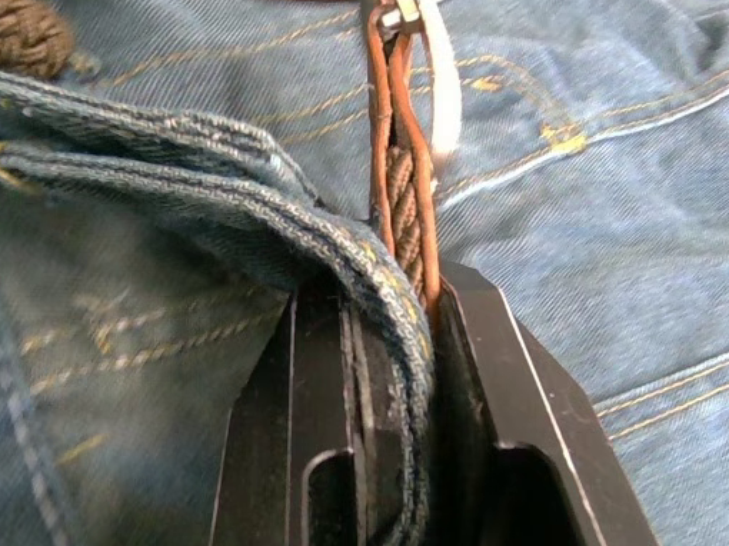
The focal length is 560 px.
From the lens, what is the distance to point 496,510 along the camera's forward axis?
6.0 centimetres

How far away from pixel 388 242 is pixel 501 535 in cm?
3.7

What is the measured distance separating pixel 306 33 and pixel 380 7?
90 millimetres

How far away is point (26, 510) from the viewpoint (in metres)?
0.086

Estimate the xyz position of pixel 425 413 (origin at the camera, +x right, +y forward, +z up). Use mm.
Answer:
(7, 66, -16)

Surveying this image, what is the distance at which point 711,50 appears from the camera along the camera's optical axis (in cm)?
24.5

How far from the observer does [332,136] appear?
152 mm

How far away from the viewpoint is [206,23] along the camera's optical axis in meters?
0.155

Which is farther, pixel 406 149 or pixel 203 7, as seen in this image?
pixel 203 7

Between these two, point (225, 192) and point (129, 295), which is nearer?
point (225, 192)

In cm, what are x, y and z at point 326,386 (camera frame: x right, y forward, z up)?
(-0.4, 6.1, -1.2)

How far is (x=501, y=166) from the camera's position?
0.163 metres

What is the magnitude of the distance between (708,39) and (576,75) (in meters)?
0.090

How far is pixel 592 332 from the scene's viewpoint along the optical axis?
0.145m

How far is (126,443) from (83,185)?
0.145 feet

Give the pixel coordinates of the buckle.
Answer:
(438, 69)

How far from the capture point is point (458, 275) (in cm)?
7.6

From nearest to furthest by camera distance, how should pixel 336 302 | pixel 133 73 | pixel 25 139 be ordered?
pixel 336 302
pixel 25 139
pixel 133 73
